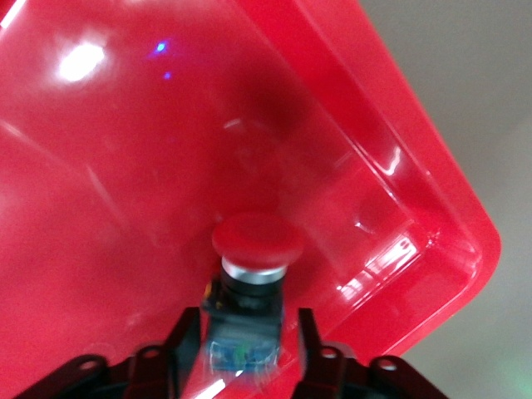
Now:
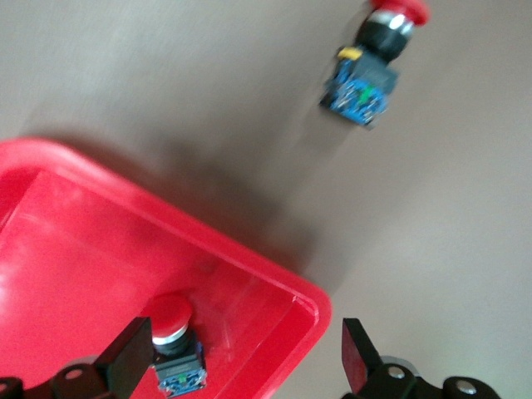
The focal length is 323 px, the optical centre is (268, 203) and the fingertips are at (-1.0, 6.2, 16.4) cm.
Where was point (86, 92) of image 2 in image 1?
out of view
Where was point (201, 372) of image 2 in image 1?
[275, 348]
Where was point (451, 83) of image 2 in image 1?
out of view
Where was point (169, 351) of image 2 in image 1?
[246, 298]
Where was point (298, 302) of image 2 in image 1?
[437, 250]
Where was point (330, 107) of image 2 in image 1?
out of view
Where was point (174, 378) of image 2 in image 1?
[233, 344]
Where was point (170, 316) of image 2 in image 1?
[270, 240]
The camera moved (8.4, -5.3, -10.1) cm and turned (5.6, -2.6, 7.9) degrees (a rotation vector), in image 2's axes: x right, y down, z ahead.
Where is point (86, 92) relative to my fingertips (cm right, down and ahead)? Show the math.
Same point in image 1: out of view, so can't triangulate
Depth ≈ 19.1 cm
Right of the camera = (x - centre x) * depth / focal length = (86 - 268) * 19.1 / 323 = -10.8 cm
Down from the camera = (y - centre y) * depth / focal length = (92 - 203) * 19.1 / 323 = -6.6 cm
From the fingertips = (right, down, depth) - fingertips = (-10.8, -6.6, 19.1) - (-1.0, 6.2, 16.4) = (-9.8, -12.8, 2.7) cm
Between the fingers? no
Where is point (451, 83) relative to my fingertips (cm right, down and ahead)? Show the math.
Same point in image 1: out of view, so can't triangulate
Depth ≈ 25.1 cm
Right of the camera ≈ 14.4 cm
Down from the camera ≈ -9.4 cm
From the fingertips = (right, down, depth) - fingertips = (14.4, -9.4, 25.1) - (-1.0, 6.2, 16.4) = (15.4, -15.6, 8.7) cm
Between the fingers? no
